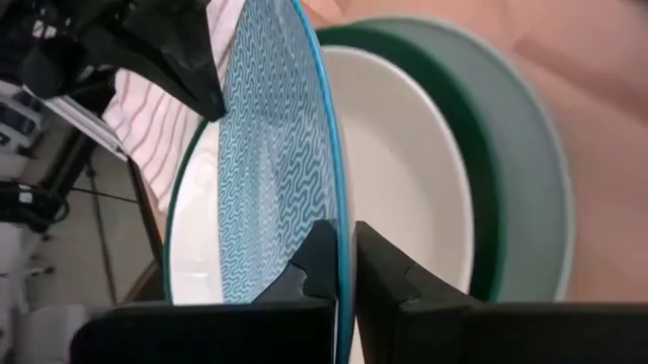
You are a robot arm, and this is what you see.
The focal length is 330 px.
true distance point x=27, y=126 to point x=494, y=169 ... 284 centimetres.
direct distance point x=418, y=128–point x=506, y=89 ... 5 centimetres.
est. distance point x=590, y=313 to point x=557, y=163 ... 14 centimetres.
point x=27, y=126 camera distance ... 213 centimetres.
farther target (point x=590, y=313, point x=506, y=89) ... Point x=506, y=89.
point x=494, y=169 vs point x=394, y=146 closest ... Point x=494, y=169.
